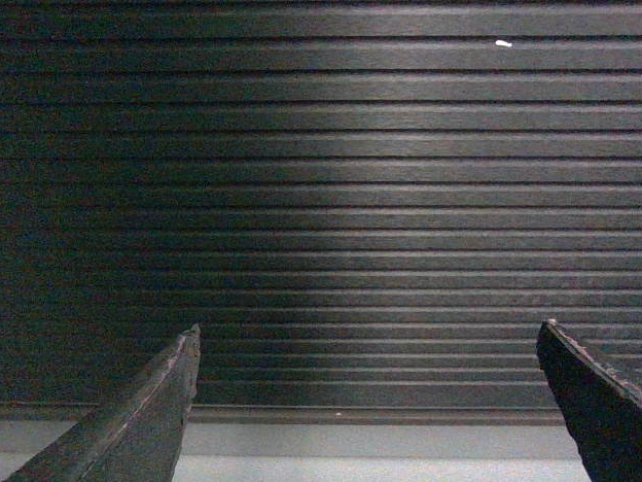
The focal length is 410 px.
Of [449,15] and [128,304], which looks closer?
[449,15]

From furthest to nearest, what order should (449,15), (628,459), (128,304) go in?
(128,304) > (449,15) > (628,459)

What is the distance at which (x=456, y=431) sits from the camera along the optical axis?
1.648 ft

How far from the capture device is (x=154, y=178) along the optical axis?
14.22 inches

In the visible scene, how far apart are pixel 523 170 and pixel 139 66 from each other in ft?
1.05

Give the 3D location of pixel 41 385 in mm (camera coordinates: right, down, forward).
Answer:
(-326, 169, 481)

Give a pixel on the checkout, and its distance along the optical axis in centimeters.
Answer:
(339, 198), 36.6 centimeters

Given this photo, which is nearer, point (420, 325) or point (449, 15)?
point (449, 15)

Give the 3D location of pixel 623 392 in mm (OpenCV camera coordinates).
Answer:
(55, 28, 73)

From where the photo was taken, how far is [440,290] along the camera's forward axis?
1.356 ft

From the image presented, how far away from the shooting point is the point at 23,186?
37.0 cm

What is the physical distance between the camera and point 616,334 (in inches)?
16.80

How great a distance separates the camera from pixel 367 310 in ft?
1.40

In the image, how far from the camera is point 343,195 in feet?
1.20

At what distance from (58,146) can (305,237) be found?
0.733ft

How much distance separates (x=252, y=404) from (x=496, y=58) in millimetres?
442

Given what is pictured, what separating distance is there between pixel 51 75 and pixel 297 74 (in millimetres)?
192

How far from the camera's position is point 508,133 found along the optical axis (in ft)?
1.10
